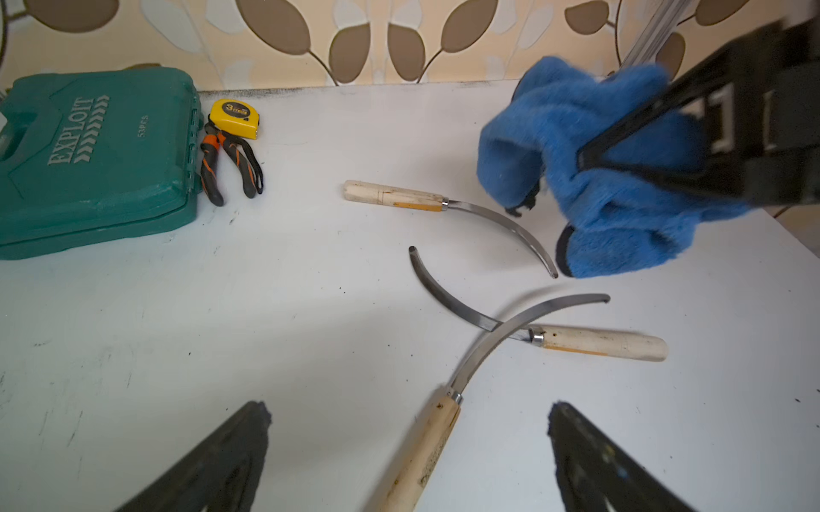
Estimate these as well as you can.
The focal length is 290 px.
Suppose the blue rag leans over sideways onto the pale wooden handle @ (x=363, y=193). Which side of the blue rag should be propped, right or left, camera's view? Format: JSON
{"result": "left"}
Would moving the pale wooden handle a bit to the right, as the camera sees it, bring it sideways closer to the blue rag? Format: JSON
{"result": "yes"}
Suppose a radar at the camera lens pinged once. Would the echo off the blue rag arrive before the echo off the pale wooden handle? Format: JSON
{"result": "yes"}
